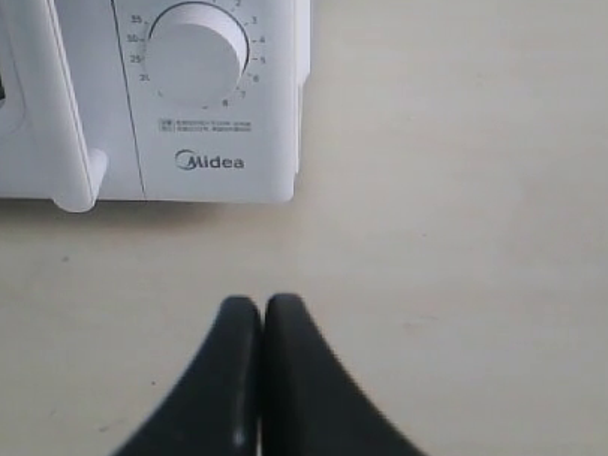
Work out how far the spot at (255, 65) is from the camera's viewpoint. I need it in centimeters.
roughly 33.1 centimeters
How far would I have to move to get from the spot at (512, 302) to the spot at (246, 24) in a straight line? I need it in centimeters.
roughly 17.7 centimeters
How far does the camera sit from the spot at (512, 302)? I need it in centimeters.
roughly 35.5 centimeters
